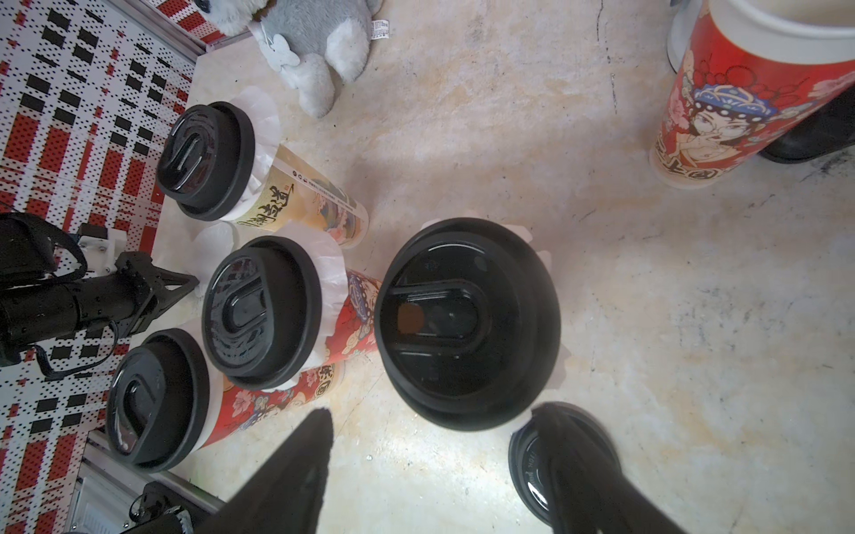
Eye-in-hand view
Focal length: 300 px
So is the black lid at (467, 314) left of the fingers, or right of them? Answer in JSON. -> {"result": "right"}
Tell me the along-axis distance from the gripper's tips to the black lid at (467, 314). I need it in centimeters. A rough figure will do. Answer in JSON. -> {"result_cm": 4}
